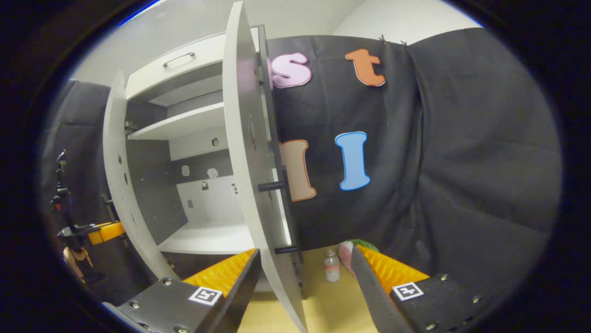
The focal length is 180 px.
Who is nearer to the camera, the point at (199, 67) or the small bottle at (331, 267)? The point at (199, 67), I think.
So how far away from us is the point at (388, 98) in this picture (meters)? About 0.732 m from the camera.
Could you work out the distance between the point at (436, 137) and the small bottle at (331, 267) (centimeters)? About 87.2 cm.
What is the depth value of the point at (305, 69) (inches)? Somewhere near 29.3 in.
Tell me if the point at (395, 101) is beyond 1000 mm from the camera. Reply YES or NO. NO
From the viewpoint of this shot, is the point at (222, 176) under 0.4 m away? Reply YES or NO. NO
